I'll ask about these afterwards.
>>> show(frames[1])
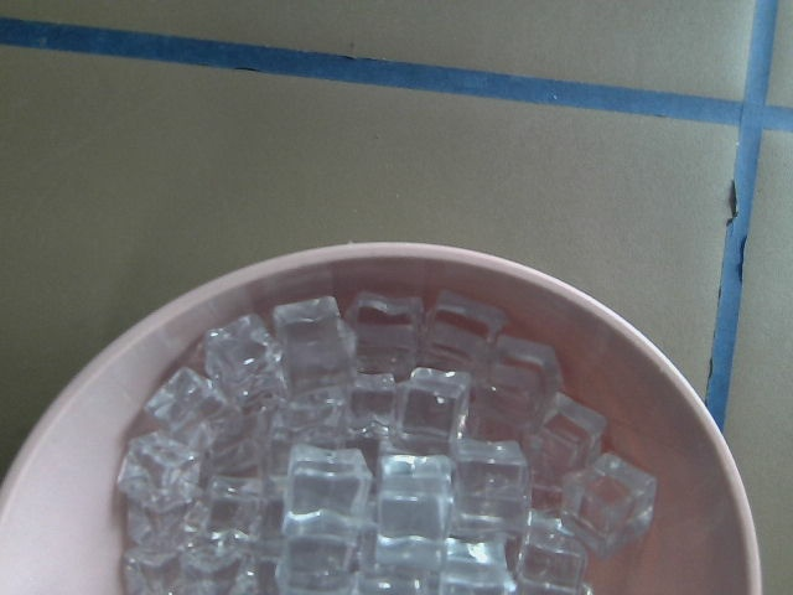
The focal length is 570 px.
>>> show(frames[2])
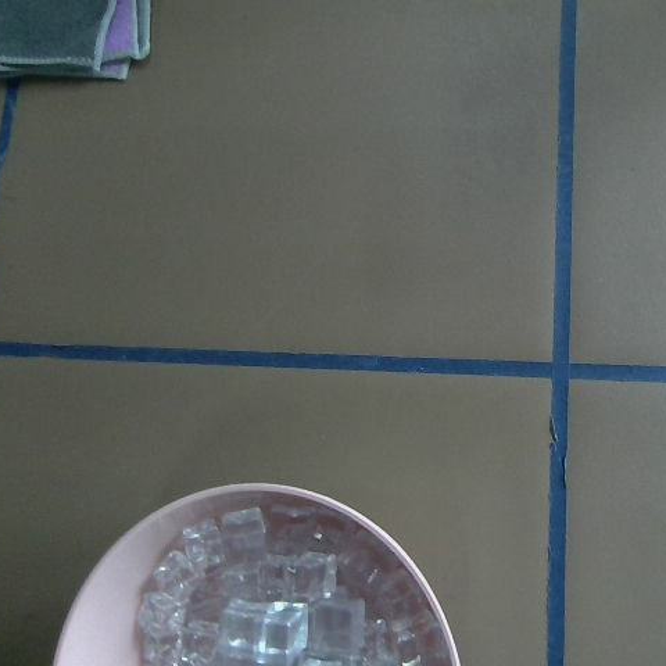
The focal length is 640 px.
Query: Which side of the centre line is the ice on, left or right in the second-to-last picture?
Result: right
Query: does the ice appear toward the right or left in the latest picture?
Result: left
